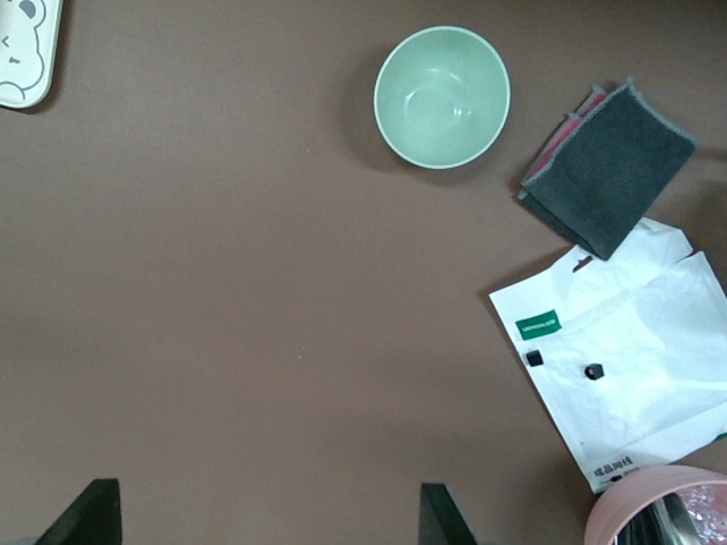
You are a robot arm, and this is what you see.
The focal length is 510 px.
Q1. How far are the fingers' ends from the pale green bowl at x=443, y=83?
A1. 44.5 centimeters

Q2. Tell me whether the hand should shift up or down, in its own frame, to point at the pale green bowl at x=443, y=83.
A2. up

